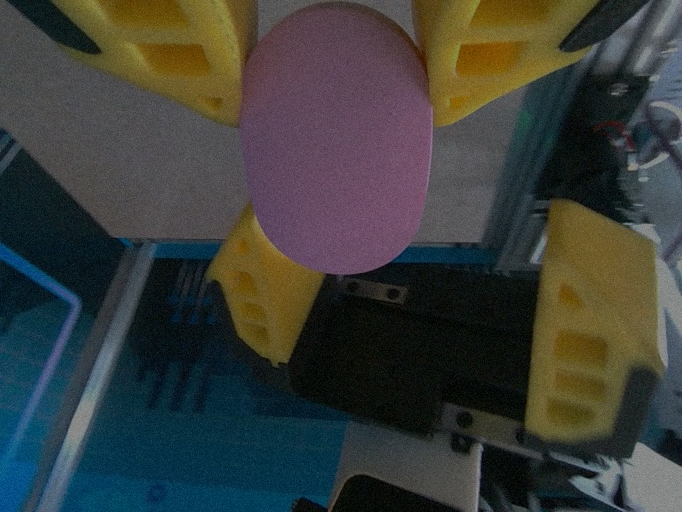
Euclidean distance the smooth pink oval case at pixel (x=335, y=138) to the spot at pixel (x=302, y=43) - 18 mm
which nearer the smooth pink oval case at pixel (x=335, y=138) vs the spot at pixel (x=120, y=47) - the spot at pixel (x=120, y=47)
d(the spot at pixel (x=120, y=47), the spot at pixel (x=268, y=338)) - 105 mm
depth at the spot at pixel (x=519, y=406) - 146 mm
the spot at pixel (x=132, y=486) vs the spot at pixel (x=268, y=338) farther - the spot at pixel (x=132, y=486)
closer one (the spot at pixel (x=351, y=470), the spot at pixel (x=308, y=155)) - the spot at pixel (x=308, y=155)
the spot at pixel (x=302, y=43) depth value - 77 mm
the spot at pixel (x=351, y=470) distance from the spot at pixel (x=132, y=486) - 681 mm
